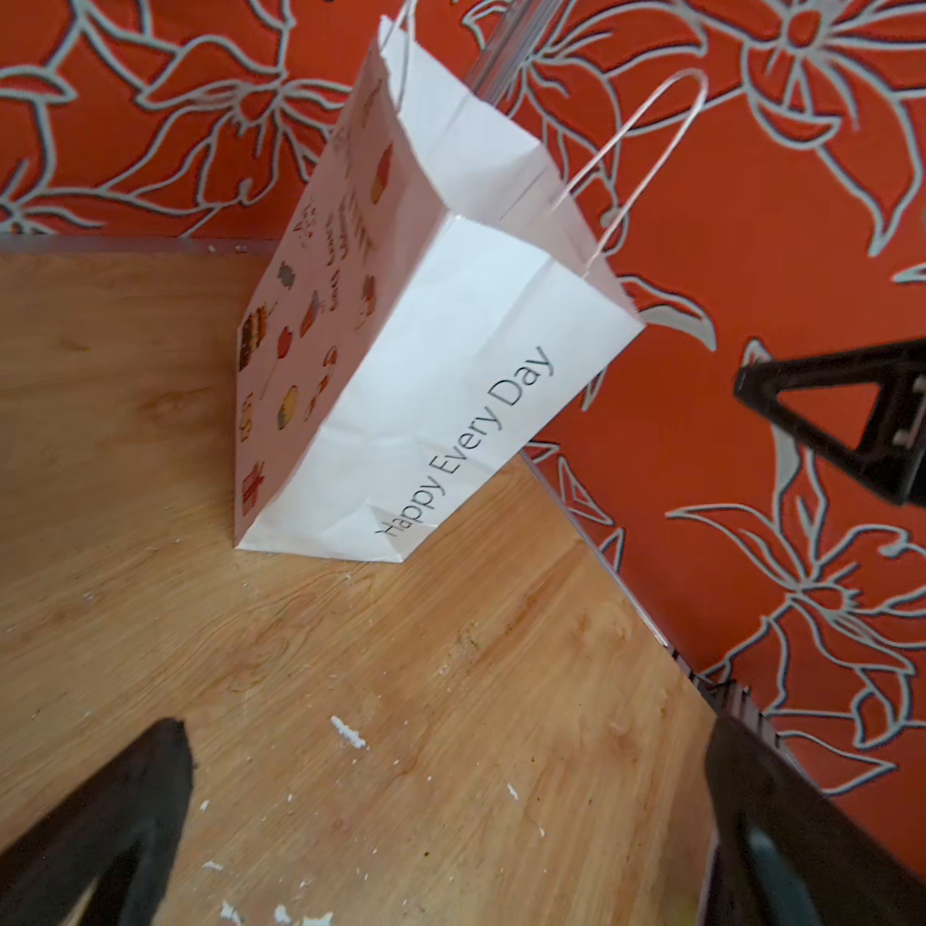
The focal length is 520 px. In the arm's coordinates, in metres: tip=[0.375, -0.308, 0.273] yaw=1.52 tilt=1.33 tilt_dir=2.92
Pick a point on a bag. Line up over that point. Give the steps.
Bag: pixel (438, 313)
Where the gripper would land: (141, 912)
Error right in the picture ≈ 0.015 m
Error up in the picture ≈ 0.193 m
Picture right, in the arm's axes = (cos(yaw), sin(yaw)) = (cos(1.52), sin(1.52)) = (0.051, 0.999)
Picture up, in the arm's axes = (-sin(yaw), cos(yaw)) = (-0.999, 0.051)
Move = error right × picture right + error up × picture up = 0.015 × (0.051, 0.999) + 0.193 × (-0.999, 0.051) = (-0.192, 0.025) m
Goal = tip + move = (0.375, -0.308) + (-0.192, 0.025) = (0.183, -0.283) m
Length of the move = √((-0.192)² + 0.025²) = 0.194 m
Lined up to begin with (within 0.02 m)? 0.194 ≥ 0.02, so no
